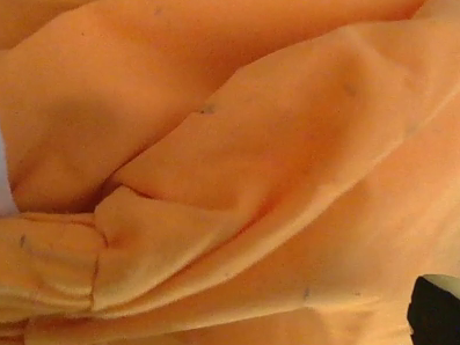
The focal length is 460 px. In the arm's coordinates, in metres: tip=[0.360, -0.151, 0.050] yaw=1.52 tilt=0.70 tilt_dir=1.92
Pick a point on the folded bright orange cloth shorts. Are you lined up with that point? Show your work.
Folded bright orange cloth shorts: at (216, 141)
Spot straight below the gripper: (161, 286)
Error right in the image: about 0.023 m
Error up in the image: about 0.028 m
Image right, in the arm's axes = (cos(yaw), sin(yaw)) = (cos(1.52), sin(1.52)) = (0.051, 0.999)
Image up, in the arm's axes = (-sin(yaw), cos(yaw)) = (-0.999, 0.051)
Move = error right * image right + error up * image up = 0.023 * (0.051, 0.999) + 0.028 * (-0.999, 0.051) = (-0.027, 0.024) m
New position = tip + move = (0.360, -0.151) + (-0.027, 0.024) = (0.333, -0.127) m
Distance to move = sqrt((-0.027)^2 + 0.024^2) = 0.036 m
Lined up (within 0.02 m)? 0.036 >= 0.02, so no
